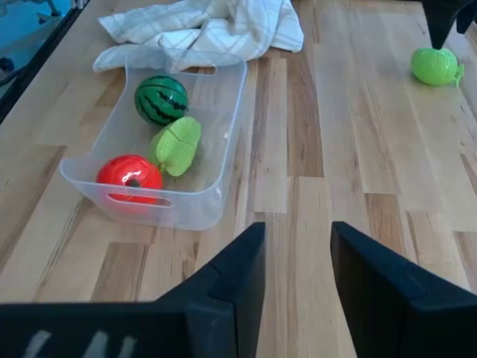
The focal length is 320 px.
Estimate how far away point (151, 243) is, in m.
0.318
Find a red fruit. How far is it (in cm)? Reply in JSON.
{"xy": [128, 170], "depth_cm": 30.0}
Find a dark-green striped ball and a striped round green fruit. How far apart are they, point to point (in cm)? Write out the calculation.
Dark-green striped ball: at (161, 98), depth ≈ 36.1 cm
Striped round green fruit: at (437, 70), depth ≈ 46.1 cm
Offset in the image plane ≈ 36.9 cm
Depth offset = 46.1 − 36.1 = 10.0 cm
Straight-line distance = √(offset in the image plane² + depth offset²) = √(36.9² + 10.0²) = 38.2 cm
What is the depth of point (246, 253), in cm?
8.0
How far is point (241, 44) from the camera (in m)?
0.462
